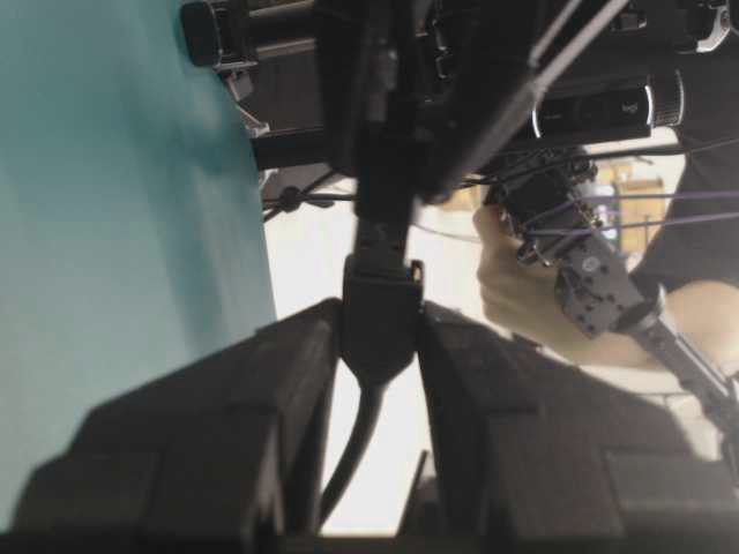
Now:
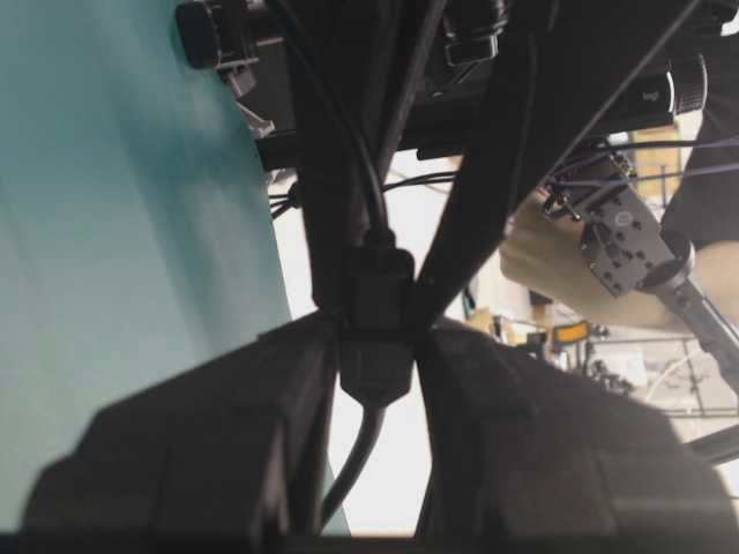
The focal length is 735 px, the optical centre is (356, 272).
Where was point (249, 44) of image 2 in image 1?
[250, 49]
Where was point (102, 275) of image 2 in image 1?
[100, 258]
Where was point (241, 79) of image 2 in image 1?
[239, 85]
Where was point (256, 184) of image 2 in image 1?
[250, 183]
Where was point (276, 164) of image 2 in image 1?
[269, 164]
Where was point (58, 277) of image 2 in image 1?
[59, 255]
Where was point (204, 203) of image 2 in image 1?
[201, 199]
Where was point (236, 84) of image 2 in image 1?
[234, 90]
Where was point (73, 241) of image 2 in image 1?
[74, 222]
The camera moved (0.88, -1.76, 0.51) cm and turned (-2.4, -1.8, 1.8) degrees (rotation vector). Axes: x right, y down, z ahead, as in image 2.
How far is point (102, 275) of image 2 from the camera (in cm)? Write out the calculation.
In image 1: (100, 258)
Lens distortion: small
Without the rotation = (100, 258) rotated by (2.4, 1.8, -1.8) degrees = (124, 235)
Disparity in y = 235 − 275 = -40 px
Pixels from centre = 235 − 272 = -37 px
Depth = (focal length × move down − pixels from centre × move ahead) / disparity = (735 × (-1.76) − (-37) × 0.51) / (-40) = (-1293.6 − (-18.87)) / (-40) = -1274.73 / (-40) = 31.9 cm
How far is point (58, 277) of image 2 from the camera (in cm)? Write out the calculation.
In image 1: (59, 255)
Lens distortion: small
Without the rotation = (59, 255) rotated by (2.4, 1.8, -1.8) degrees = (84, 233)
Disparity in y = 233 − 277 = -44 px
Pixels from centre = 233 − 272 = -39 px
Depth = (focal length × move down − pixels from centre × move ahead) / disparity = (735 × (-1.76) − (-39) × 0.51) / (-44) = (-1293.6 − (-19.89)) / (-44) = -1273.71 / (-44) = 28.9 cm
